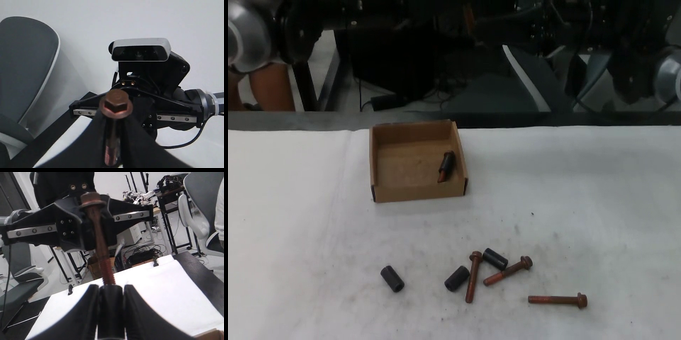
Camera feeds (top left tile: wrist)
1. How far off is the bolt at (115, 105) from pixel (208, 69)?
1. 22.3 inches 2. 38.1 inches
1
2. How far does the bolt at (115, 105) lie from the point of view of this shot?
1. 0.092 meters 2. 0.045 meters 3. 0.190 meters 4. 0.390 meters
1
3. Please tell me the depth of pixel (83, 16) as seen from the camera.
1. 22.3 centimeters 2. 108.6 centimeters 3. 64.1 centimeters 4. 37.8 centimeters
3
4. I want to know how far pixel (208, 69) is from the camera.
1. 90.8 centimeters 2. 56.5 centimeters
2
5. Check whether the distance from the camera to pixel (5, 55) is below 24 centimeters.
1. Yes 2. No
2
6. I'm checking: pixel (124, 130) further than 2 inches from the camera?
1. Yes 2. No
1
